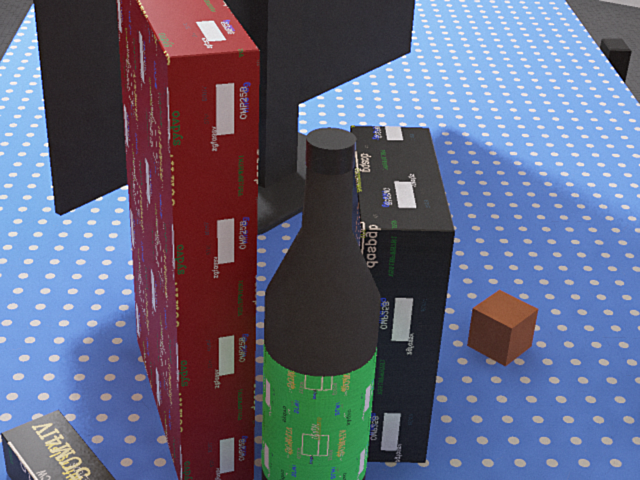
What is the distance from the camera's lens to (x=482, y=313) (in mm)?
930

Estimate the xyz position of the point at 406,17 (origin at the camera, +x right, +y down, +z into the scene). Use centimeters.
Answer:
(10.9, -27.9, 132.5)

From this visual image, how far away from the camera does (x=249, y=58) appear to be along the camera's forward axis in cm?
62.1

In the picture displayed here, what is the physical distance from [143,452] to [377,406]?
18.8 cm

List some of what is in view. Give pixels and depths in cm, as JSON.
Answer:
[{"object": "bottle", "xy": [320, 331], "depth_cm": 65.7}]

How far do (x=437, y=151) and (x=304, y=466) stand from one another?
649 mm

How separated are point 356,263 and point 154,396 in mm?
290

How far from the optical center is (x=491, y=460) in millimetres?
832

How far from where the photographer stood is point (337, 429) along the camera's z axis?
0.702 m

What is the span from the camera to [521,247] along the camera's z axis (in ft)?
3.634

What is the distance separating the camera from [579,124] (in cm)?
137.5

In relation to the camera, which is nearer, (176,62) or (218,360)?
(176,62)

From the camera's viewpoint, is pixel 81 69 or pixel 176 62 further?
pixel 81 69

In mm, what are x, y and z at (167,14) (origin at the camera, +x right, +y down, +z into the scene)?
(-96, -142, 664)

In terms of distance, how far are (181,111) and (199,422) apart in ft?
0.801

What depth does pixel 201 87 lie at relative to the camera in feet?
2.037

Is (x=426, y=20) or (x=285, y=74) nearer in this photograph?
(x=285, y=74)

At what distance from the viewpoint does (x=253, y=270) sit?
0.701 meters
